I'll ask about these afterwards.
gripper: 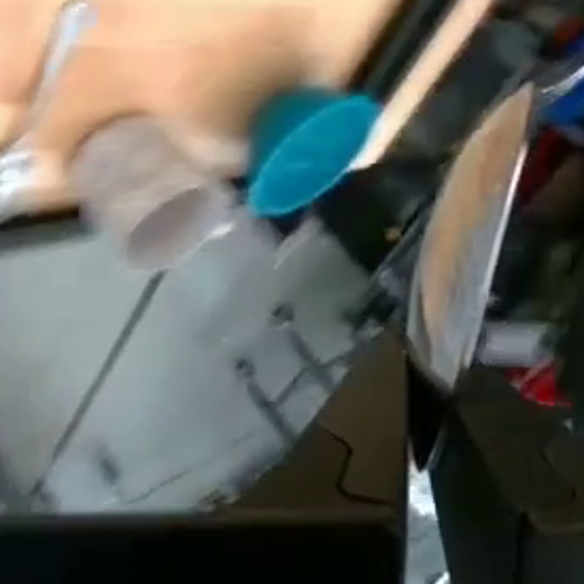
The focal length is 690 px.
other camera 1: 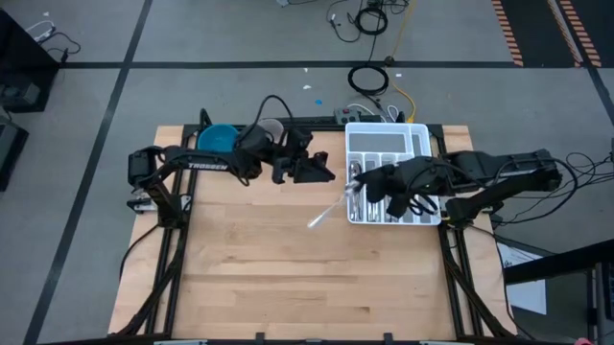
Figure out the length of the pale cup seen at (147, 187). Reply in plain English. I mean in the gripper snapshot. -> Estimated 0.127 m.
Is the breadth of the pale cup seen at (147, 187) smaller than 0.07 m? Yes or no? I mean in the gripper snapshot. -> No.
